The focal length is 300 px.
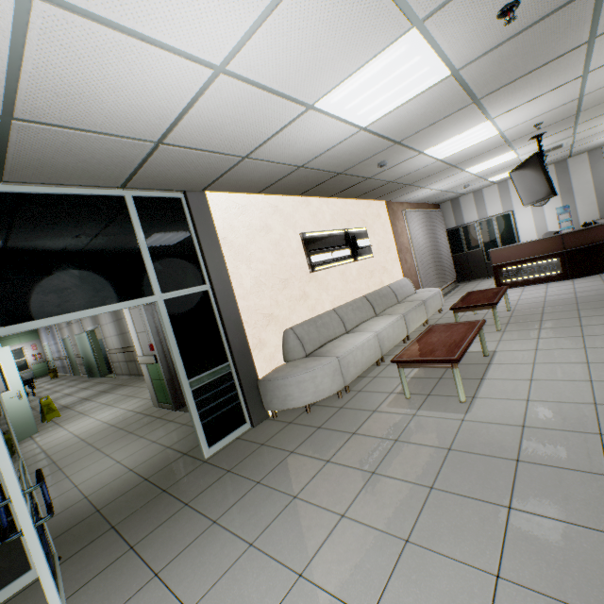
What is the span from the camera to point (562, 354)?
12.6ft

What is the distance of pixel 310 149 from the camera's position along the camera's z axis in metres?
3.69

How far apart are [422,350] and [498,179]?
30.6ft

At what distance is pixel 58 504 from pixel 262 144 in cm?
474

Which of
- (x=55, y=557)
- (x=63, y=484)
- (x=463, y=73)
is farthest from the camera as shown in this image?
(x=63, y=484)

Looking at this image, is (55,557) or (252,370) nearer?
(55,557)

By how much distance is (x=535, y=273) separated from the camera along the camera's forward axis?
808 centimetres

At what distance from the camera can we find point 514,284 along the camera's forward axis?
844cm

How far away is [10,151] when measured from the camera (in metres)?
2.28

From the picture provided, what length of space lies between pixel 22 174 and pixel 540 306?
8179 millimetres

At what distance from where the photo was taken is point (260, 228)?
482 cm

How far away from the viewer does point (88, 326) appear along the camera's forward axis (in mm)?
12641

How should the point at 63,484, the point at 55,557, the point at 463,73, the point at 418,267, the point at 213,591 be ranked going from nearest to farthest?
the point at 213,591
the point at 55,557
the point at 463,73
the point at 63,484
the point at 418,267

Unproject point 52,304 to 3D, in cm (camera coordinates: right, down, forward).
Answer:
(-234, 2, 284)

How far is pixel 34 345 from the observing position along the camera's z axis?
2061 centimetres

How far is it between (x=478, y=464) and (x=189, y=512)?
8.34 ft

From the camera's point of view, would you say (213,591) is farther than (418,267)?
No

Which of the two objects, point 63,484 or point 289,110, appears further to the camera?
point 63,484

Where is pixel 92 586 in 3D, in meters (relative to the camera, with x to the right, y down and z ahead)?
(-1.56, 2.11, 2.24)

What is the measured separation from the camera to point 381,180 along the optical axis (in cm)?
614

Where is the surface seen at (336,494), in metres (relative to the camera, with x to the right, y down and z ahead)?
(0.28, 1.59, 2.49)

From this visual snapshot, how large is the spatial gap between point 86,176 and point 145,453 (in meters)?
3.62

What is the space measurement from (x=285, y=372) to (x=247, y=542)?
81.4 inches
